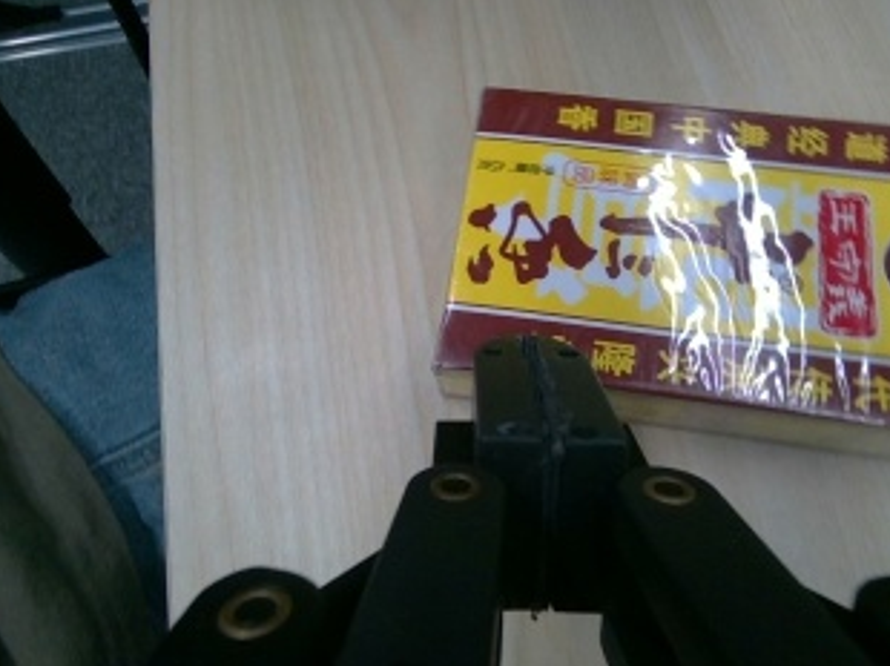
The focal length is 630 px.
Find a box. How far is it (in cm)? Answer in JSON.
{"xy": [799, 274], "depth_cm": 10.9}
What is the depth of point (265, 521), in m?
0.127
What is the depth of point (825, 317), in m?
0.107
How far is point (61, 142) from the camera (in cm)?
89.6
